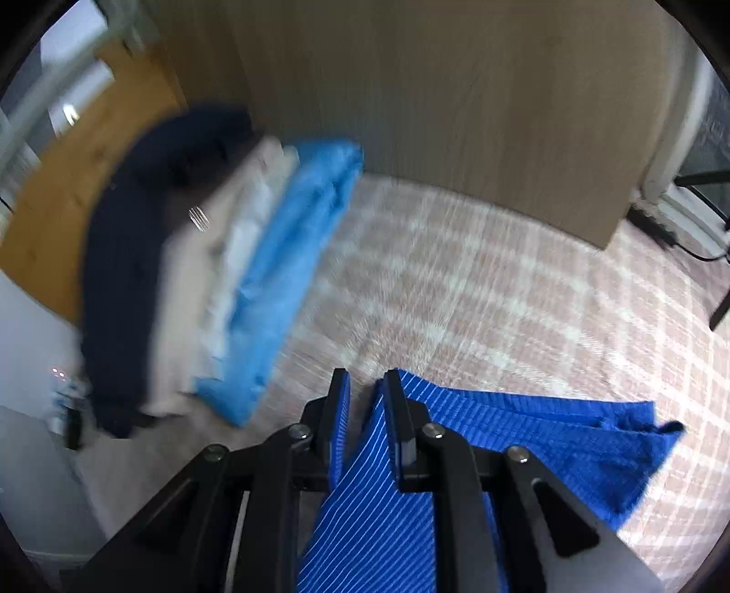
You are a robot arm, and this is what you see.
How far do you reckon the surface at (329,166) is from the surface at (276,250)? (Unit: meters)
0.089m
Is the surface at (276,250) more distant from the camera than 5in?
yes
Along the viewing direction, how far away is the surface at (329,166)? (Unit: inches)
8.9in
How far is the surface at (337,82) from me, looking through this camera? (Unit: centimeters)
20.4cm
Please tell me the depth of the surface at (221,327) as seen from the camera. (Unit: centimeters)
19.9cm
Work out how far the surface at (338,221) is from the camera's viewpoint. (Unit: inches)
9.8in
